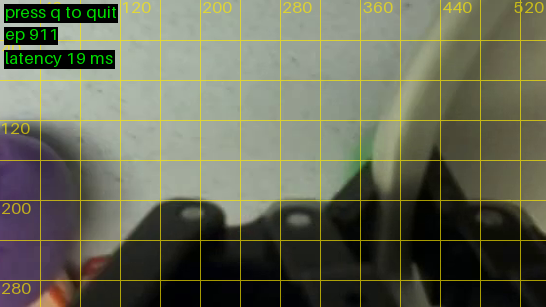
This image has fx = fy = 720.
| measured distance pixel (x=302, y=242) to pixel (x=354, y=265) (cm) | 1.3 |
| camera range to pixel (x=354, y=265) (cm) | 10.9 |
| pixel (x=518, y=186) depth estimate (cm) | 20.1 |
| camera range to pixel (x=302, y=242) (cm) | 12.0 |
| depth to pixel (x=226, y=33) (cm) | 31.8 |
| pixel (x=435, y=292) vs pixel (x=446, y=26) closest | pixel (x=435, y=292) |
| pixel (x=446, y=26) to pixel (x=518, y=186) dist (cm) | 8.2 |
